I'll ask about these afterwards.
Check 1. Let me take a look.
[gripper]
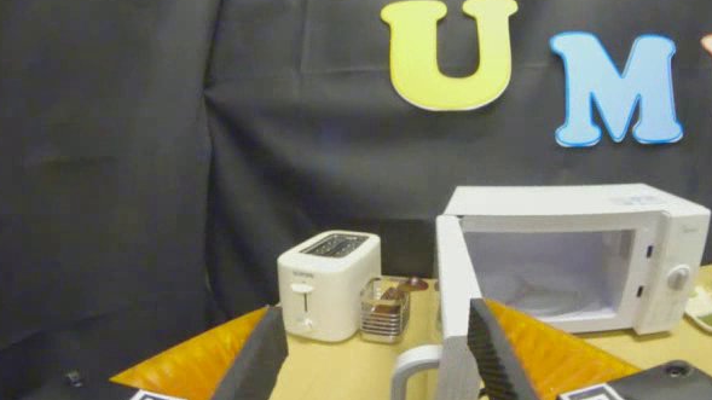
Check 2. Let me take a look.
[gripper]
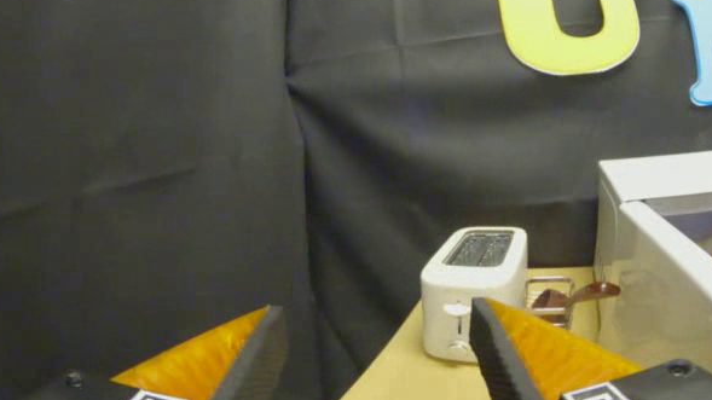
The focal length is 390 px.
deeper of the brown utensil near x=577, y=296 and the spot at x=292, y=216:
The spot at x=292, y=216
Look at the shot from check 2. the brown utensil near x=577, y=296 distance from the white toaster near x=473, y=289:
145 mm
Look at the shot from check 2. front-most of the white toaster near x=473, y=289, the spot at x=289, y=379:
The white toaster near x=473, y=289
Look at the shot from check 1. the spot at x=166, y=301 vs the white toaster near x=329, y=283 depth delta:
240 mm
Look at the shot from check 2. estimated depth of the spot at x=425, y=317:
544 mm
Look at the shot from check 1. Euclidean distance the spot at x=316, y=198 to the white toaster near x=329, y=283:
403 mm
